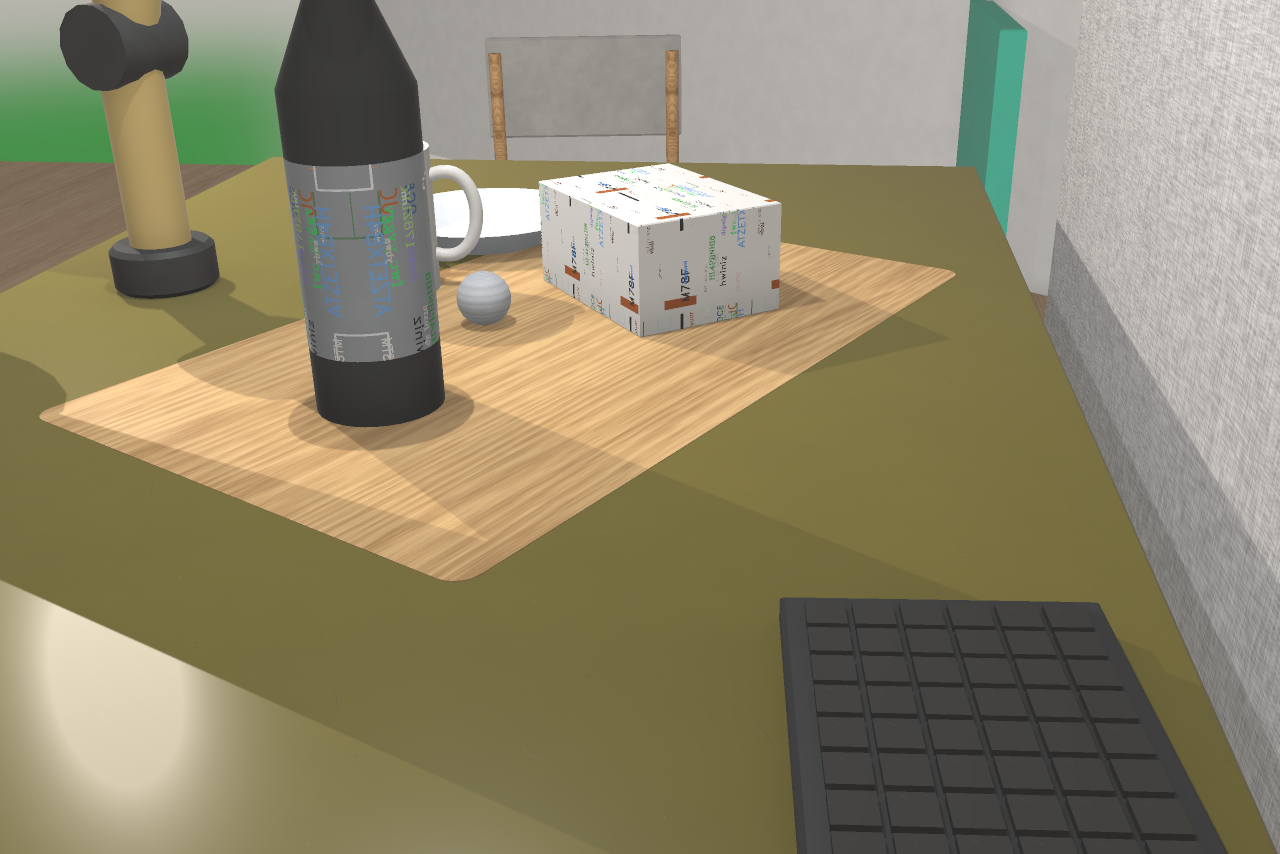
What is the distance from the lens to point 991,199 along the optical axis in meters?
3.061

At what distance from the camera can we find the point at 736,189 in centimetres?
90.0

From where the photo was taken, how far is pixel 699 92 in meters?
4.440

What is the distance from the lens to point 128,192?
0.926 m

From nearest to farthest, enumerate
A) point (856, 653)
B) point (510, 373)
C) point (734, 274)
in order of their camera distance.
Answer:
1. point (856, 653)
2. point (510, 373)
3. point (734, 274)

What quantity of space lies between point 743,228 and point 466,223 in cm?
34.9

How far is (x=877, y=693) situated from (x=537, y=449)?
0.942ft

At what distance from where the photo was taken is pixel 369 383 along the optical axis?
70.4 cm

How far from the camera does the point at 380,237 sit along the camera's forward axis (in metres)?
0.673

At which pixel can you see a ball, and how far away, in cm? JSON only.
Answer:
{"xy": [483, 298], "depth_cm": 85.0}

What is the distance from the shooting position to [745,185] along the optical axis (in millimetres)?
1250

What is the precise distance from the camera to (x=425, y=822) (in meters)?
0.415

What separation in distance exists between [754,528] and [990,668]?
0.161 metres

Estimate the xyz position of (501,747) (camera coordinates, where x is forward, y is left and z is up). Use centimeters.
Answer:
(45.0, 5.0, -11.6)

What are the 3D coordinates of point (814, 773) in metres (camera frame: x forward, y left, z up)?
(0.413, -0.058, -0.115)

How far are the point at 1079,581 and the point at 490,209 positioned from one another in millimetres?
725

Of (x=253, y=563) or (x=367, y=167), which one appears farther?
(x=367, y=167)

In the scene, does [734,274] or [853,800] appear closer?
[853,800]
